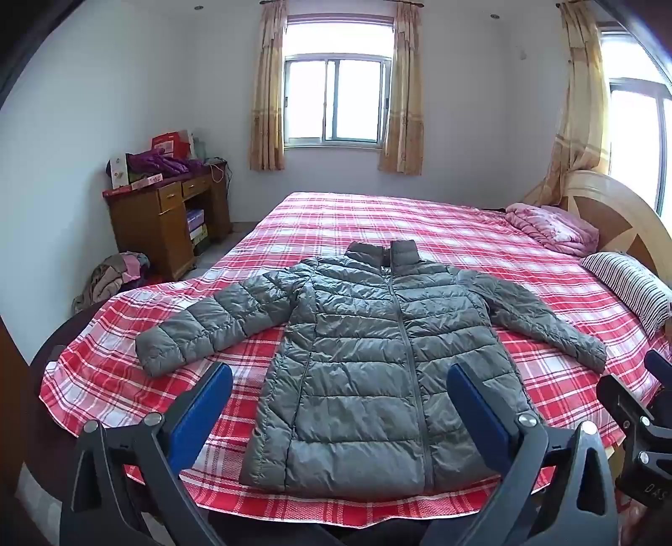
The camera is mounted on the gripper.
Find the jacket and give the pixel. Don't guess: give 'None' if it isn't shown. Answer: (370, 361)
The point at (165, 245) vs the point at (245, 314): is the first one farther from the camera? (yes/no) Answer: Yes.
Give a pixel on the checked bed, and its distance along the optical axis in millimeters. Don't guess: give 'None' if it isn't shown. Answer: (441, 219), 1232 mm
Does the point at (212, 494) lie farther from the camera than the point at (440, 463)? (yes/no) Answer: No.
